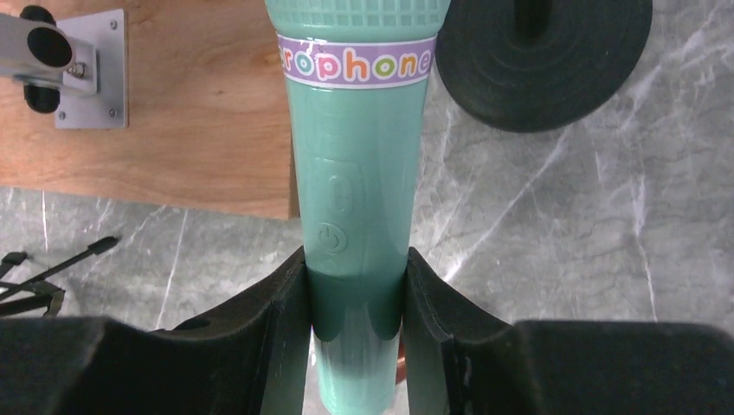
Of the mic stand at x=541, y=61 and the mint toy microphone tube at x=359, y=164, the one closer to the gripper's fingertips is the mint toy microphone tube.
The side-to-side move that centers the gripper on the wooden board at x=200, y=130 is 132 mm left.
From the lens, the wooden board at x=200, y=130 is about 295 mm away.
